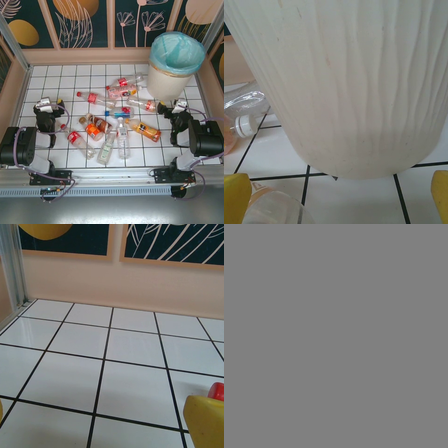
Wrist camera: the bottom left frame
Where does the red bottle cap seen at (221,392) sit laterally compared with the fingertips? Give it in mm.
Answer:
Right: 142 millimeters.
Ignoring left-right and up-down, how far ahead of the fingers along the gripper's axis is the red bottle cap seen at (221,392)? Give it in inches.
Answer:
3.3 inches.
